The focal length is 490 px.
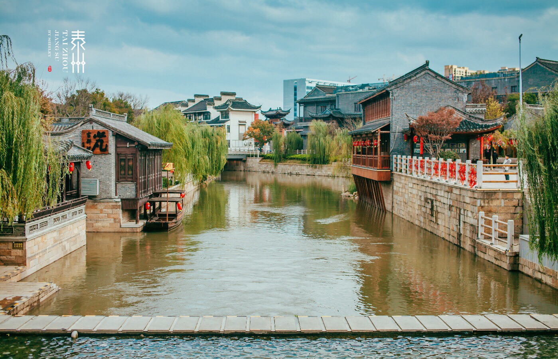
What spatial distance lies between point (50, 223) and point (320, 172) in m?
42.7

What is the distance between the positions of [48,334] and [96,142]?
12.8 m

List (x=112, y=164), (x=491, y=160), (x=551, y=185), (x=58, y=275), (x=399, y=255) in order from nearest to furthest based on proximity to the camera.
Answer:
(x=551, y=185)
(x=58, y=275)
(x=399, y=255)
(x=112, y=164)
(x=491, y=160)

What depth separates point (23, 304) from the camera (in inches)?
414

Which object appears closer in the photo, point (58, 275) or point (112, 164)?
point (58, 275)

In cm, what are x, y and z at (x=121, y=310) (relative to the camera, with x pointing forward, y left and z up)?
(1117, 361, -301)

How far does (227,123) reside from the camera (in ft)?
244

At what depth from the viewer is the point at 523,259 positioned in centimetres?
1373

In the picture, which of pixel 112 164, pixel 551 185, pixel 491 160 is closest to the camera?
pixel 551 185

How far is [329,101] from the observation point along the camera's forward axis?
7175cm

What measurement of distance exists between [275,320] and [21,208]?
721cm

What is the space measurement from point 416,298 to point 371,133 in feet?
55.8

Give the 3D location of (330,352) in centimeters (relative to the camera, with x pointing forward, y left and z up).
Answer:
(873, -92, -310)

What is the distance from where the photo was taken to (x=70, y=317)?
9.77 m

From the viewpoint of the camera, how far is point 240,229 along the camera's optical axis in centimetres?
2272

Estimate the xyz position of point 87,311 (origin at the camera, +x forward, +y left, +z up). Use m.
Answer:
(11.09, 4.35, -3.01)

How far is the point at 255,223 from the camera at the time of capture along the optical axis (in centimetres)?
2447

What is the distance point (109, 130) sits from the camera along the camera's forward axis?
20.7m

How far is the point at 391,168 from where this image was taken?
27984 millimetres

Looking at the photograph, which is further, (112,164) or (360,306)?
(112,164)

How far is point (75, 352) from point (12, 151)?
5737mm

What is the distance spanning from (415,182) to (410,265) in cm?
800

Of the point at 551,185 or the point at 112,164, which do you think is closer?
the point at 551,185
